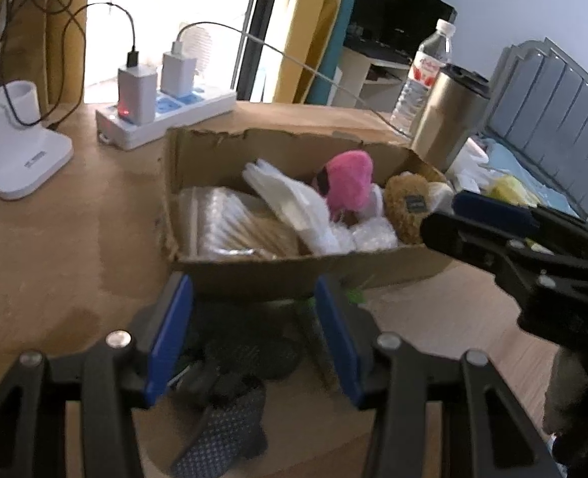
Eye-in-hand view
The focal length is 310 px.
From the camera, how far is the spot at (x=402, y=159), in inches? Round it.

13 inches

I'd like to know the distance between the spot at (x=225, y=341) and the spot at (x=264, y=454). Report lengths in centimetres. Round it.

8 centimetres

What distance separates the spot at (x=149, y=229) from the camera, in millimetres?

231 millimetres

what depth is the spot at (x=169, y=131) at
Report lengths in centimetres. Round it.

21 centimetres

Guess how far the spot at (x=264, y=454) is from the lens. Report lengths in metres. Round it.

0.15 metres

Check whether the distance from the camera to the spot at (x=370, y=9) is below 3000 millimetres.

yes

